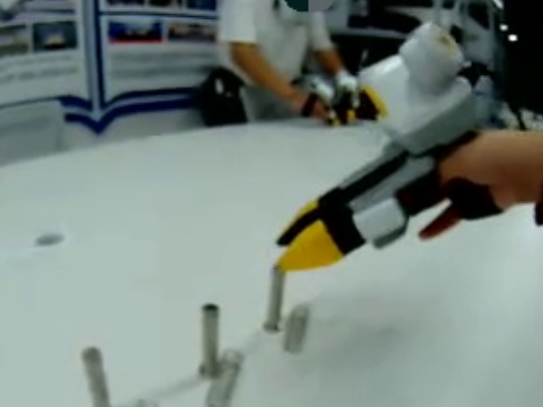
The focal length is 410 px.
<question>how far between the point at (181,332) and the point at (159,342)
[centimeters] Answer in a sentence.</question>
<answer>The vector from the point at (181,332) to the point at (159,342) has a length of 2.2 centimeters.</answer>
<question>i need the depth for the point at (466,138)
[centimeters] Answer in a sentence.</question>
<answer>The distance from the camera to the point at (466,138) is 26.0 centimeters.</answer>
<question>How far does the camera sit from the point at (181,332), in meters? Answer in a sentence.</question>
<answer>The z-distance from the camera to the point at (181,332) is 0.330 meters.</answer>
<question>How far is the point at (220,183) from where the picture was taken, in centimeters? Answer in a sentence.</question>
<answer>The point at (220,183) appears at a camera distance of 76.4 centimeters.</answer>
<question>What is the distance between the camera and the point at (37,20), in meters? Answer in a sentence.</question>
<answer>The camera is separated from the point at (37,20) by 1.797 meters.</answer>
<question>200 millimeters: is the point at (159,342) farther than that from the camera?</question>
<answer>Yep</answer>
